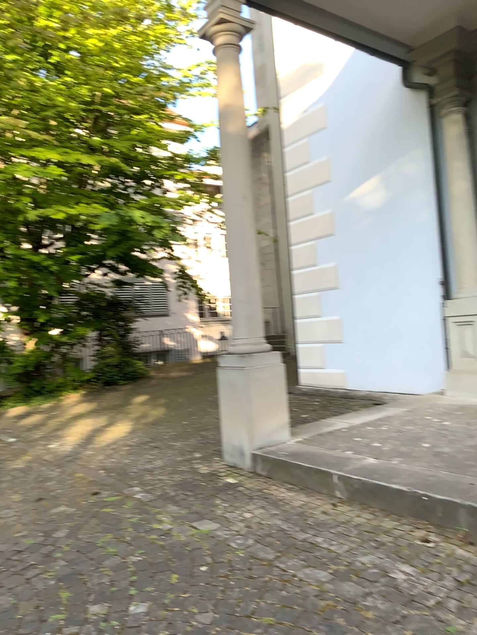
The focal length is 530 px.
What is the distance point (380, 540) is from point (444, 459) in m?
1.06

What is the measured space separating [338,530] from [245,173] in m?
2.90

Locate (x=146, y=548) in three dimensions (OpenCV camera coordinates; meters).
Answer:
(-0.50, 1.30, 2.88)

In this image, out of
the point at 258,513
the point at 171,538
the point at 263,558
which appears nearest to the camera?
the point at 263,558

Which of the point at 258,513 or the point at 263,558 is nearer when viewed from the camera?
the point at 263,558

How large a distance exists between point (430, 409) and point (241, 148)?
295 cm

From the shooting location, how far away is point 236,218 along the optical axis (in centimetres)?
447

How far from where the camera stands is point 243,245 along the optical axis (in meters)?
4.44

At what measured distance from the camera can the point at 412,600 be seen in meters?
2.15

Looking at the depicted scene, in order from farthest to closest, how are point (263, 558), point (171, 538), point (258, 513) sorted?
point (258, 513) > point (171, 538) > point (263, 558)

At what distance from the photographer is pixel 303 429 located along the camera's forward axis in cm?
472

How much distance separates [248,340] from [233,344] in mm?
131

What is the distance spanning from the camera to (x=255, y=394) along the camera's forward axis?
4.28m

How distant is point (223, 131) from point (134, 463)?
9.77 ft

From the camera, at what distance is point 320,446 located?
4.06 m

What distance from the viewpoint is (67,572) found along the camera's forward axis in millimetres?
2705

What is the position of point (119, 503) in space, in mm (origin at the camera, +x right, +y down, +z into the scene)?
(-814, 1331, 3639)

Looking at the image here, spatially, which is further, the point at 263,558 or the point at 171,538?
the point at 171,538

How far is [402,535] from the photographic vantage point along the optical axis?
2744 mm

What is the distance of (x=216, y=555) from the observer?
2.71 meters

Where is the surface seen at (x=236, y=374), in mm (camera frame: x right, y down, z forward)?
(-12, 518, 4270)

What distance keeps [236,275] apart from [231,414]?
1157mm
